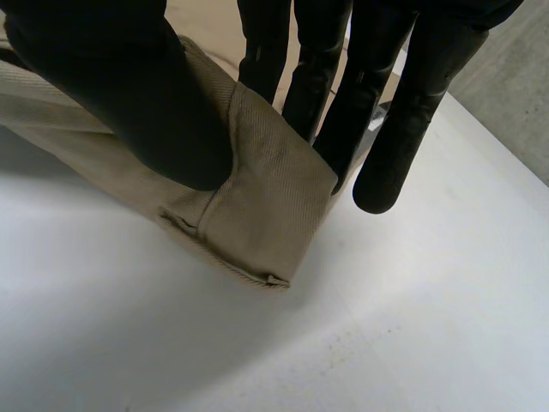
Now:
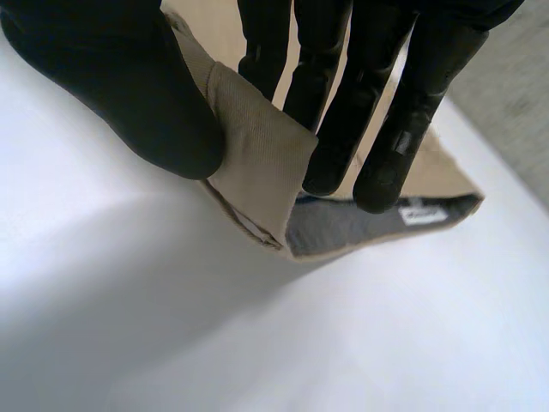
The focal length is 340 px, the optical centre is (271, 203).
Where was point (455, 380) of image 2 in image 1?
out of view
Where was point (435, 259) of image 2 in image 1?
[521, 310]
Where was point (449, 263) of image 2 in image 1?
[540, 317]
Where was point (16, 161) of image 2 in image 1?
out of view
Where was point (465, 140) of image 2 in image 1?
[528, 184]
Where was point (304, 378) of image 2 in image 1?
out of view
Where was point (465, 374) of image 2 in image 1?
out of view
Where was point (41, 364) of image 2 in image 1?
out of view
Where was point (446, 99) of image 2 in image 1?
[500, 143]
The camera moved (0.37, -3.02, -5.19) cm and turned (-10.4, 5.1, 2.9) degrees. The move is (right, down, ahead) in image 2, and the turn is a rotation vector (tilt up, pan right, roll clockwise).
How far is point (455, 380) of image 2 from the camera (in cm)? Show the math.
In image 1: out of view, so can't triangulate
Depth by eye ≈ 23.7 cm
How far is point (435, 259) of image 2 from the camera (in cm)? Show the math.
In image 1: (521, 310)
Lens distortion: small
With the camera's turn undone = (521, 310) rotated by (10.4, -5.1, -2.9) degrees = (473, 230)
Parallax in x = 473 − 435 = 38 px
Pixels from centre = 473 − 271 = 202 px
Depth = (focal length × move right − pixels from centre × move ahead) / parallax = (340 × 0.37 − 202 × (-5.19)) / 38 = (125.8 − (-1048.38)) / 38 = 1174.18 / 38 = 30.9 cm
